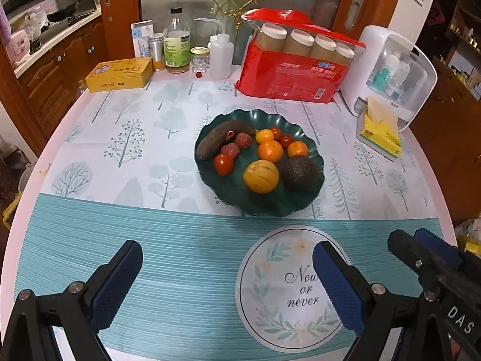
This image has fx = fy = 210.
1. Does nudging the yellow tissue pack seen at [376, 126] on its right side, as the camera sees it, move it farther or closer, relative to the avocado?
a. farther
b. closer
b
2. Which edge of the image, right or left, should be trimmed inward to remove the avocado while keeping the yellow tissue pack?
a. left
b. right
a
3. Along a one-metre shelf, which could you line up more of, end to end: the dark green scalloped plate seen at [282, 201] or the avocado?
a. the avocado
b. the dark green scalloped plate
a
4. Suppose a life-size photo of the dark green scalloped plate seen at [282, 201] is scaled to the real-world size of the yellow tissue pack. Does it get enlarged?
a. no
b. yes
a
